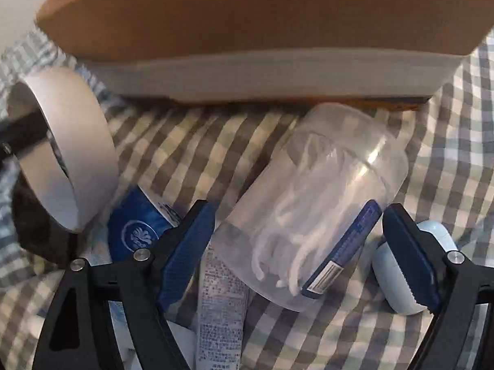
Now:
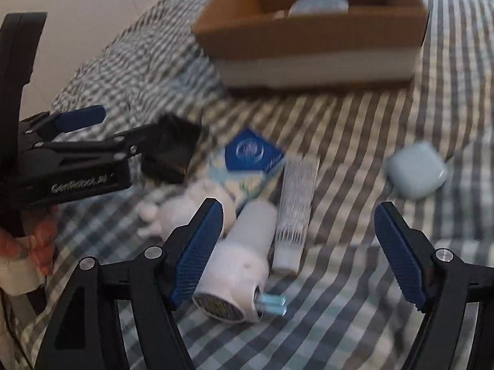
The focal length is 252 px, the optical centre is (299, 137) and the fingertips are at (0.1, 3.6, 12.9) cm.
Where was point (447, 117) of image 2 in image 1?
[474, 167]
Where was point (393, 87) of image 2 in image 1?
[396, 105]
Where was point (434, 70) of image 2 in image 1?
[459, 76]
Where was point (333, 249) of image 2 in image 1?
out of view
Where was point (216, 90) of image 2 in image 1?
[108, 99]
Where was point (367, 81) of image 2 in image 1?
[357, 96]
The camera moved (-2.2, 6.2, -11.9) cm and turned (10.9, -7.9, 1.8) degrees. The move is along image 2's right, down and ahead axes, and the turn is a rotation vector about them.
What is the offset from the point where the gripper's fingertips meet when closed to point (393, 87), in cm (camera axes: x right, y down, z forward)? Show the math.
In image 1: (396, 105)
Lens distortion: small
Without the rotation = (396, 105) rotated by (-10.9, 7.9, -1.8) degrees = (437, 149)
Shift in y = 149 − 87 = 62 px
Pixels from centre = 149 − 137 = 12 px
Depth = (focal length × move down − pixels from centre × move ahead) ÷ shift = (252 × 6.2 − 12 × (-11.9)) ÷ 62 = (1562.4 − (-142.8)) ÷ 62 = 1705.2 ÷ 62 = 27.5 cm
Right of the camera ≈ 10.9 cm
Down from the camera ≈ -5.8 cm
Offset = (right, down, depth) − fingertips = (10.9, -5.8, 27.5) − (0.1, 3.6, 12.9) = (10.8, -9.4, 14.6) cm
If I closed now, would that point be between the fingertips? no
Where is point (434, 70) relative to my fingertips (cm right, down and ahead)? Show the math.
In image 1: (459, 76)
Lens distortion: large, but it has little effect on this depth
Without the rotation = (459, 76) rotated by (-10.9, 7.9, -1.8) degrees = (505, 116)
Shift in x = 505 − 434 = 71 px
Pixels from centre = 505 − 299 = 206 px
Depth = (focal length × move right − pixels from centre × move ahead) ÷ shift = (252 × (-2.2) − 206 × (-11.9)) ÷ 71 = (-554.4 − (-2451.4)) ÷ 71 = 1897 ÷ 71 = 26.7 cm
Right of the camera ≈ 16.3 cm
Down from the camera ≈ -8.2 cm
Offset = (right, down, depth) − fingertips = (16.3, -8.2, 26.7) − (0.1, 3.6, 12.9) = (16.2, -11.8, 13.8) cm
If I closed now, would that point be between the fingertips? no
